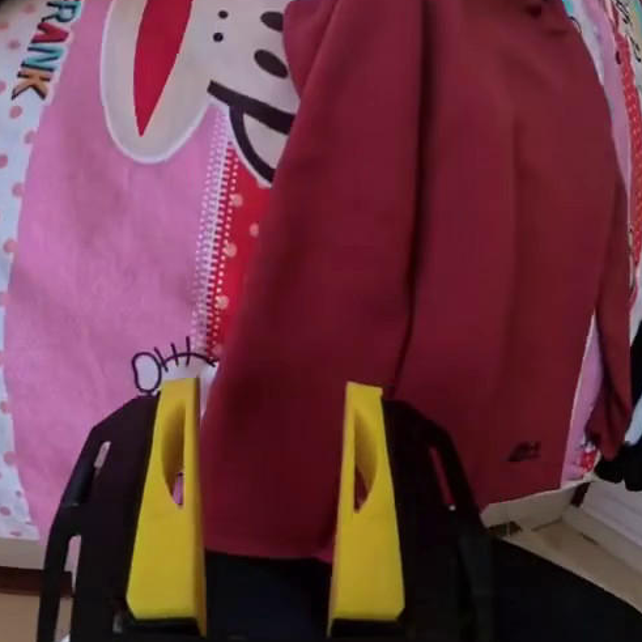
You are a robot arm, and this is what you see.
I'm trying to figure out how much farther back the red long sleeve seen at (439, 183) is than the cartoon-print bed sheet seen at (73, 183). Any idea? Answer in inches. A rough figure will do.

3 in

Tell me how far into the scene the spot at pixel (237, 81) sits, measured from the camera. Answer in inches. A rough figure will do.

8 in

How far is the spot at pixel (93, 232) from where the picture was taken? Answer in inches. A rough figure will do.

6 in

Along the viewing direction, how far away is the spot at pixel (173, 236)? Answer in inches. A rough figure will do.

7 in

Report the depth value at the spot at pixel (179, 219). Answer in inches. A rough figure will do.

7 in

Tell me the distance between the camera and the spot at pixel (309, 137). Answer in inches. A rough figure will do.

7 in

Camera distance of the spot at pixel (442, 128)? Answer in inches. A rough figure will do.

9 in

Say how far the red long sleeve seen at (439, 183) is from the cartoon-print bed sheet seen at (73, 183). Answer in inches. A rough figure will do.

8 in

